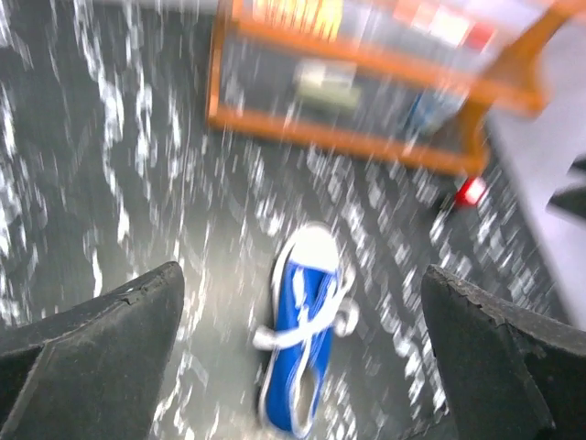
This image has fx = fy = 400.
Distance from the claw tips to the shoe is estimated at 13 in.
